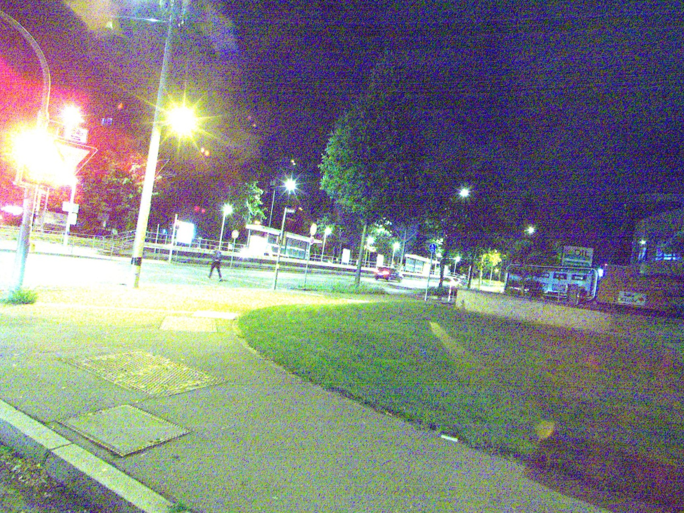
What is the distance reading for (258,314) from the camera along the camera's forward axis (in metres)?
9.52

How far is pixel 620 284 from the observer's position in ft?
182

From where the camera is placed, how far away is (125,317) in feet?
26.0

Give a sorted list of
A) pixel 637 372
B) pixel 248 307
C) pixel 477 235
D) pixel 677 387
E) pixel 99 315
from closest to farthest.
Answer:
pixel 677 387, pixel 637 372, pixel 99 315, pixel 248 307, pixel 477 235

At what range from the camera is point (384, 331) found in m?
6.86

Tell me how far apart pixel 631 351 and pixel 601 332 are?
2.48ft

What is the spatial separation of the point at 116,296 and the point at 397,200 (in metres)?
15.9

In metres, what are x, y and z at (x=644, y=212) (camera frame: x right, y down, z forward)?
(39.92, -5.56, 55.05)

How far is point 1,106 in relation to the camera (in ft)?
146

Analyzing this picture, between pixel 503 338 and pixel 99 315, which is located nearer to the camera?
pixel 503 338

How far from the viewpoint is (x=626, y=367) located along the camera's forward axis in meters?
5.41

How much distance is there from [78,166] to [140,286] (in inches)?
238

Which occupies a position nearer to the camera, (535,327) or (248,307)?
(535,327)

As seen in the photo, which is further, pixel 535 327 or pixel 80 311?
pixel 80 311

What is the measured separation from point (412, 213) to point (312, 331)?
63.1ft

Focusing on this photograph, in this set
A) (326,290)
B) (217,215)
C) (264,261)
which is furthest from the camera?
(217,215)

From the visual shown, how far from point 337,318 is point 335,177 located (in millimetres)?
17207

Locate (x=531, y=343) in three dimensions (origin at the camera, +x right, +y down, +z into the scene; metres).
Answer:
(2.78, 1.23, 6.11)

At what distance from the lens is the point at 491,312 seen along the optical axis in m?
8.02

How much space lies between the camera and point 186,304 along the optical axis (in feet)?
34.6

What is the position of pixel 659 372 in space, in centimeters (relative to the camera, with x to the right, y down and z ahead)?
(411, 145, 535)

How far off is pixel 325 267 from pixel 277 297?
40313 millimetres

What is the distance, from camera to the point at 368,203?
2328 centimetres
